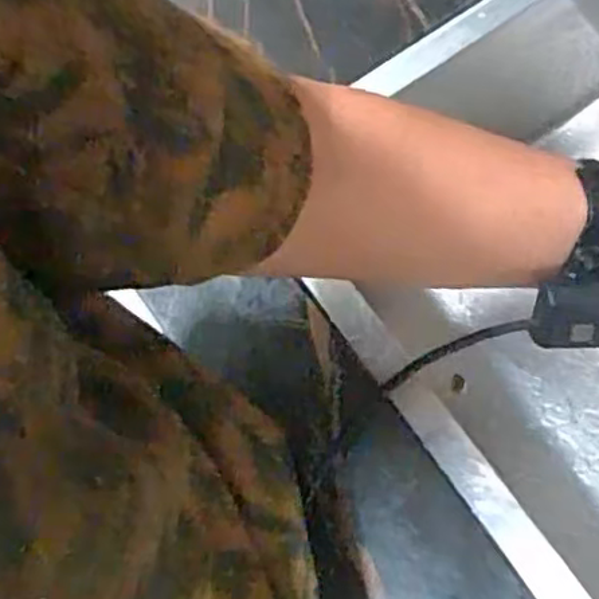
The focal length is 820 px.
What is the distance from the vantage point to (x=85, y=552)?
22.6cm

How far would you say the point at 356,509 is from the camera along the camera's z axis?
18.74 inches

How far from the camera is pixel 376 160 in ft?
1.151

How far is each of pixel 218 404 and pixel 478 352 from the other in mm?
350

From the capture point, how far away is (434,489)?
46.3 cm

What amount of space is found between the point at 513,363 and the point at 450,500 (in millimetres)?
253

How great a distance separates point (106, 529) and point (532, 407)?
0.500 m

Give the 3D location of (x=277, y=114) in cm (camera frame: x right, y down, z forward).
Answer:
(-0.6, -6.7, 31.0)

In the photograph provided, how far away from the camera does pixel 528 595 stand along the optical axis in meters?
0.435

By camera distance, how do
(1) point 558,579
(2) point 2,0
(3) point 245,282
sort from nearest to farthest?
1. (2) point 2,0
2. (1) point 558,579
3. (3) point 245,282

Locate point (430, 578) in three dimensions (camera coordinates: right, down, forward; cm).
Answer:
(7.4, 15.6, 45.0)

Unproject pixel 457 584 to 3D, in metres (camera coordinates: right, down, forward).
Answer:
(0.088, 0.159, 0.445)

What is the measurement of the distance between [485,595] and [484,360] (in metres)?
0.280

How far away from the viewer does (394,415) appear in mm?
483

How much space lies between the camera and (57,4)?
0.226m

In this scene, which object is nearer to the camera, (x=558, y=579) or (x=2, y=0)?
(x=2, y=0)

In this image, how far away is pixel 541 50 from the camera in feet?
2.508

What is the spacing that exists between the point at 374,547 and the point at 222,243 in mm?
234

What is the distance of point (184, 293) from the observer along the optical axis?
53.3 cm

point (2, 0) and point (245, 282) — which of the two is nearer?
point (2, 0)

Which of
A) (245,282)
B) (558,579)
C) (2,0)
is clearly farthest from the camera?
(245,282)

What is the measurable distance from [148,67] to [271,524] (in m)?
0.221
